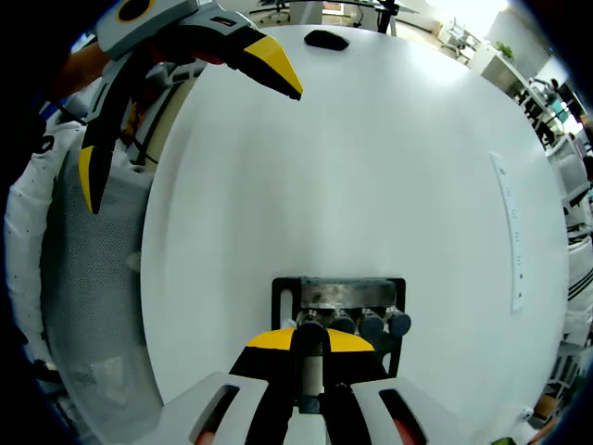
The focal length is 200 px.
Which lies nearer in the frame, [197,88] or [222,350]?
[222,350]

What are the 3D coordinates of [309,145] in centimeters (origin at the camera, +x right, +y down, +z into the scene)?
(0.5, -10.8, 21.7)

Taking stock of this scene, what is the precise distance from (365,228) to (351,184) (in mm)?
52

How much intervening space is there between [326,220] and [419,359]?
0.20 meters

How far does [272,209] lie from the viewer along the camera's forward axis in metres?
0.20

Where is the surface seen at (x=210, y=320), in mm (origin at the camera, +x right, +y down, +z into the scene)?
(-103, 92, 183)

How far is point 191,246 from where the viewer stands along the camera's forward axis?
197 millimetres

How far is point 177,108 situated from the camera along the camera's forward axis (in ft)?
3.60

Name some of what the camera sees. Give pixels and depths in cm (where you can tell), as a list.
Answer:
- vise (338, 290): 14.6 cm
- rubber stopper (310, 332)

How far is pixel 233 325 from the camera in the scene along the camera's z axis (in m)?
0.18

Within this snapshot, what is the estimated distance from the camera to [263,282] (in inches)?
7.48

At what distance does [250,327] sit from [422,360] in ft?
0.67

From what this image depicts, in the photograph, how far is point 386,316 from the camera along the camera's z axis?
0.13 metres

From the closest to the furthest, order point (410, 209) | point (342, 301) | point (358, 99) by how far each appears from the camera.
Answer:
point (342, 301) → point (410, 209) → point (358, 99)

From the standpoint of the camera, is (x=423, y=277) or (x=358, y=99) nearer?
(x=423, y=277)

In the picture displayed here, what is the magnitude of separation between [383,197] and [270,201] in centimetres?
12.5

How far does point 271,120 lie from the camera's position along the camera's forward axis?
0.23 m

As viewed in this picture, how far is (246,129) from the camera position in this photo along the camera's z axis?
223 millimetres
